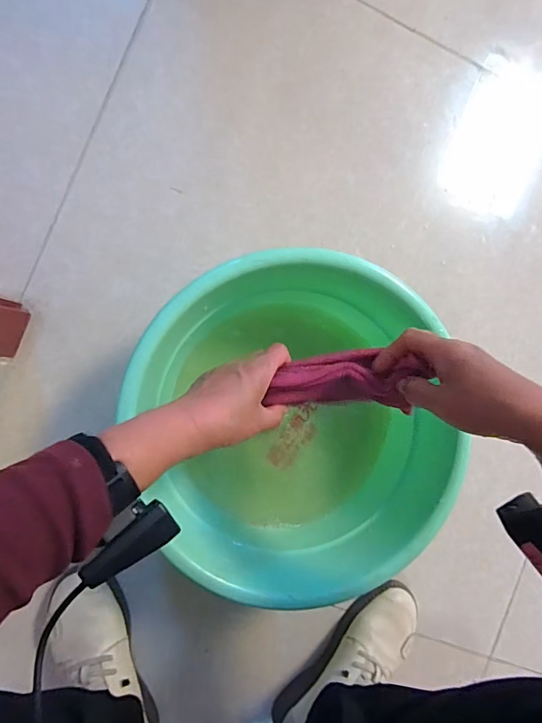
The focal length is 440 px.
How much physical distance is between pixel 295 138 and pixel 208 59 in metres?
0.149

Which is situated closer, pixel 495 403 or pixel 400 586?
pixel 495 403

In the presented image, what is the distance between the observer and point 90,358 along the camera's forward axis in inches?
22.34

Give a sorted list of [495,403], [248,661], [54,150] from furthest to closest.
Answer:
[248,661]
[54,150]
[495,403]

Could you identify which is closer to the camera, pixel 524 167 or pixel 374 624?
pixel 374 624

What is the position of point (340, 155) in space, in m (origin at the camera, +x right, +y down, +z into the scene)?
(0.099, -0.290, 0.624)

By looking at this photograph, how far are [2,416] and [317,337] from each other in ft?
1.362

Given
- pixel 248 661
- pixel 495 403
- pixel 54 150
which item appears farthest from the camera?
pixel 248 661

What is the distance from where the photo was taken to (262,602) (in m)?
0.456

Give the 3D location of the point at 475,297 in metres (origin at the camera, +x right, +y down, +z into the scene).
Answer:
(0.302, -0.095, 0.653)

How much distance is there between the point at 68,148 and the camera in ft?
1.838

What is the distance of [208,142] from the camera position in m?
0.591

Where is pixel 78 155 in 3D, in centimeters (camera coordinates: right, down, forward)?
(-24.5, -26.2, 56.3)

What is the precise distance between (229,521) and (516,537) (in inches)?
13.05

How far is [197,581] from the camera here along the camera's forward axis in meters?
0.449

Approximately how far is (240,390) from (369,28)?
581 millimetres

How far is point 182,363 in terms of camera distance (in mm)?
532

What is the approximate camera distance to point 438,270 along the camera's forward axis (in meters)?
0.646

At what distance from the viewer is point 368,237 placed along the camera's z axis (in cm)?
62.9

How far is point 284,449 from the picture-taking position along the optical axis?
0.597 metres

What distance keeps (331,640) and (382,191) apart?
63.5cm

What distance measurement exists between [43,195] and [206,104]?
0.243 m
